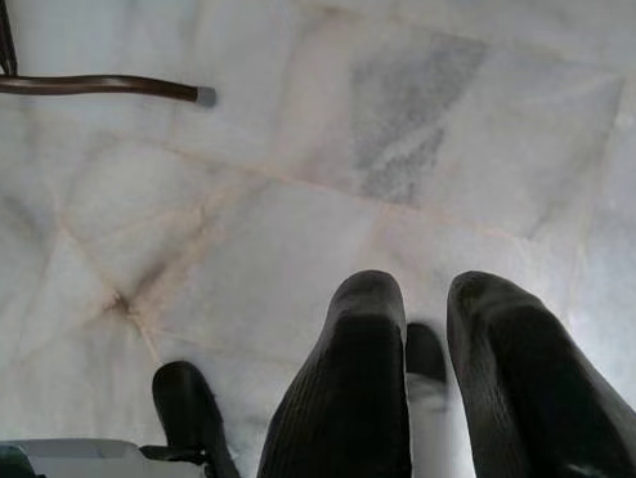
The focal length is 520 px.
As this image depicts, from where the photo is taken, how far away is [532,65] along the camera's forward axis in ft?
2.197

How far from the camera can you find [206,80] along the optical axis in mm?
746

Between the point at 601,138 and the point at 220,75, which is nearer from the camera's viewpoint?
the point at 601,138

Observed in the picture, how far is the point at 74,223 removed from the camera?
0.745 meters

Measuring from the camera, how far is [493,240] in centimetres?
64.5

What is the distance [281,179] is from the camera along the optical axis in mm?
704

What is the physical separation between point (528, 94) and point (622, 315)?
30.2cm

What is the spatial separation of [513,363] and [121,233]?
0.727 meters

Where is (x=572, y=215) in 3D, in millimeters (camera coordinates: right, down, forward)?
(320, -29, 633)

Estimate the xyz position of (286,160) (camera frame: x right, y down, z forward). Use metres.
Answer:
(-0.041, -0.105, 0.707)

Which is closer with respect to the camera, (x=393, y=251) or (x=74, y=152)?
(x=393, y=251)

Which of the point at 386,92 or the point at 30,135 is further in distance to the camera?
the point at 30,135

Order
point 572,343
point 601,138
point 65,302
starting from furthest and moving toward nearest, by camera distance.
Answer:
point 65,302, point 601,138, point 572,343

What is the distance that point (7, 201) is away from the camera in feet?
2.528

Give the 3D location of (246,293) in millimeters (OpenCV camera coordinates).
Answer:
(-93, 71, 688)

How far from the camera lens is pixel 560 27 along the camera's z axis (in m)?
0.670

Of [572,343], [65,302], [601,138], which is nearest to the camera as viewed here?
[572,343]

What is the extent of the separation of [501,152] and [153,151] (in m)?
0.472

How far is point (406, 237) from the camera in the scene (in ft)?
2.178

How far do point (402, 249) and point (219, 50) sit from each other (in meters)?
0.383

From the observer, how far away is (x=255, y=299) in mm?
685

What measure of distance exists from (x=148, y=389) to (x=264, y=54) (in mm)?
479

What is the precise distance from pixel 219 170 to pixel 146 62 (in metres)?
0.204
